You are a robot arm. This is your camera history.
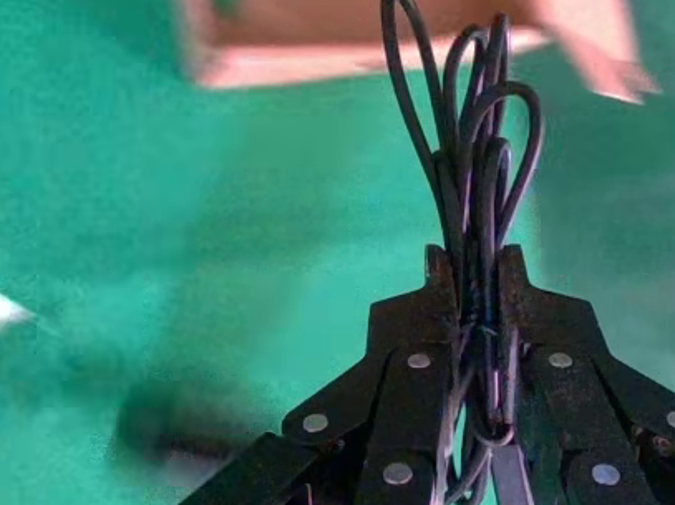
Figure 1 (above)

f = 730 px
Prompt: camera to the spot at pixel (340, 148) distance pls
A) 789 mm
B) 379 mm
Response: B)

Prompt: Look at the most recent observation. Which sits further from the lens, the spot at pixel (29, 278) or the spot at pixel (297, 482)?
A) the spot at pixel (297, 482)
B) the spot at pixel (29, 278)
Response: B)

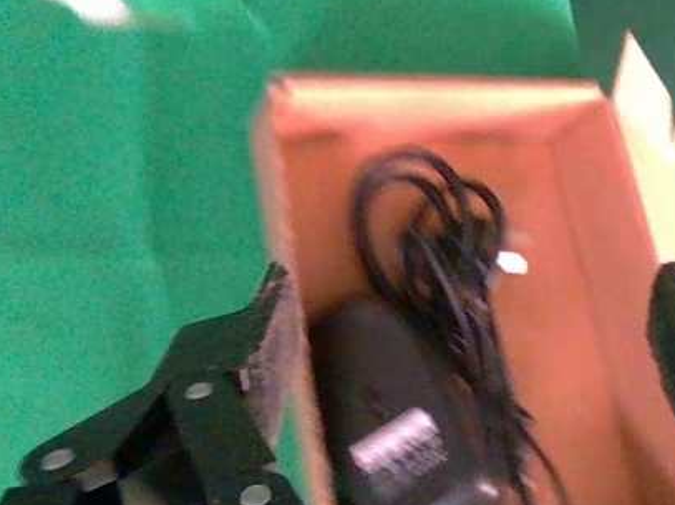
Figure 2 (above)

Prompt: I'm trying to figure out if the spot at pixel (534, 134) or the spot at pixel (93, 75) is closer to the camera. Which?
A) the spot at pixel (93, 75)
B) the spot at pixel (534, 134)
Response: A)

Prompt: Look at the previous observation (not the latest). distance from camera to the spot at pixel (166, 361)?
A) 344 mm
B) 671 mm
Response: A)

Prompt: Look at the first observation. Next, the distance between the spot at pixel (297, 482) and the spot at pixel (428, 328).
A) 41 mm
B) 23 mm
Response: A)

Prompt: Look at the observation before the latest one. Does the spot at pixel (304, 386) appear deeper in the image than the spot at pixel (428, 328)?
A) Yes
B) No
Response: A)

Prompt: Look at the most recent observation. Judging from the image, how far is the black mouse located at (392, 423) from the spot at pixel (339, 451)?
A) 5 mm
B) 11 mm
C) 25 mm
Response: C)

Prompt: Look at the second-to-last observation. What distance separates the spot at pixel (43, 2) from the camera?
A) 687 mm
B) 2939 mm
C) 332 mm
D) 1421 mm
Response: C)

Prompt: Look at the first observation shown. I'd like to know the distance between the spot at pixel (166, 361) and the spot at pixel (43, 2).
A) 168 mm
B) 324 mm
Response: A)

